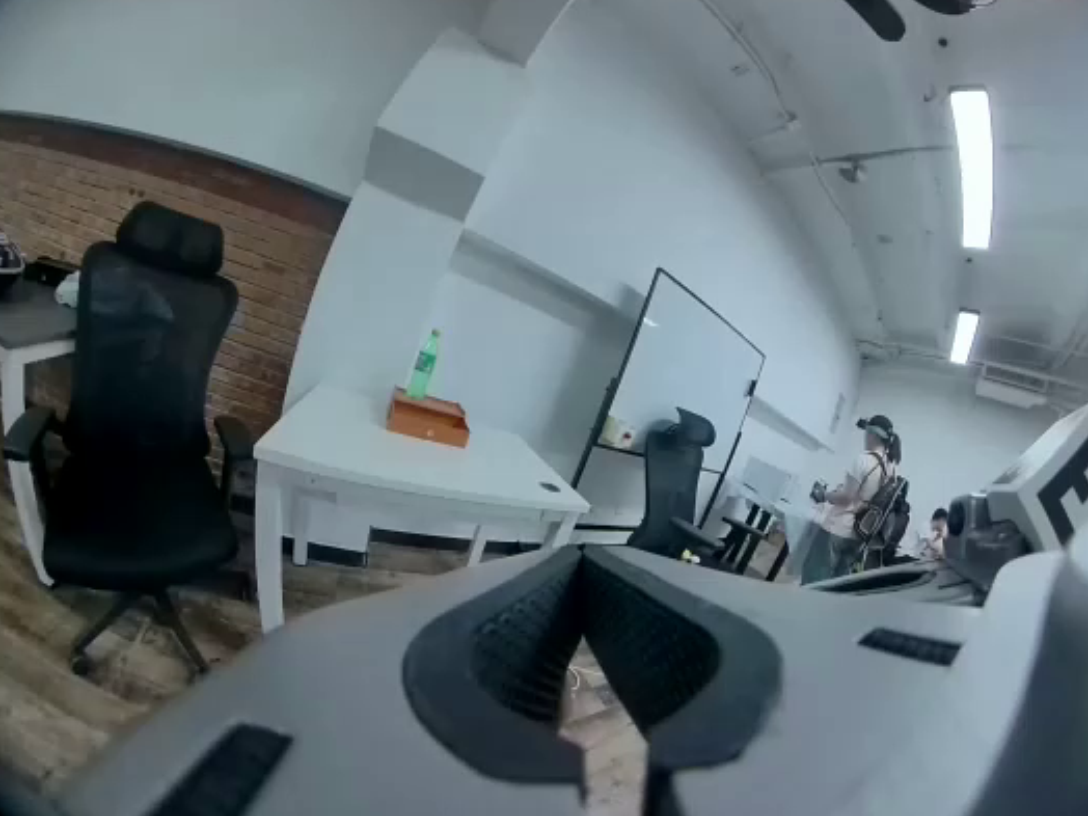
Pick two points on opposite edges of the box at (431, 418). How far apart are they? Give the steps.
Actual span ≈ 25.2 cm
Endpoints: (391, 408), (468, 428)
Span in the image = sqrt((468 - 391)^2 + (428 - 408)^2) = 80 px
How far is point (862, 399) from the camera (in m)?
4.070
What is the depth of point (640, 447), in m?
1.547
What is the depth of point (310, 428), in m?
0.589
